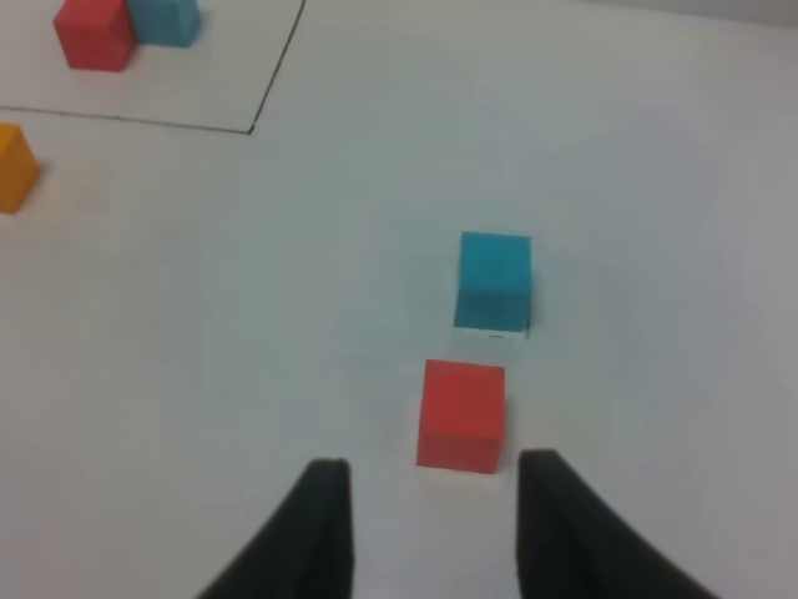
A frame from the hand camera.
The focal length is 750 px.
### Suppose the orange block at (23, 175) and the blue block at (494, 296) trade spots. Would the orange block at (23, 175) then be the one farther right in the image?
yes

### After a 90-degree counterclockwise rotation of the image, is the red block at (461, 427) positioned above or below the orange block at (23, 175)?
above

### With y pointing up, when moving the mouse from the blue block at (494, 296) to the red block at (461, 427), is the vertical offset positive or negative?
negative

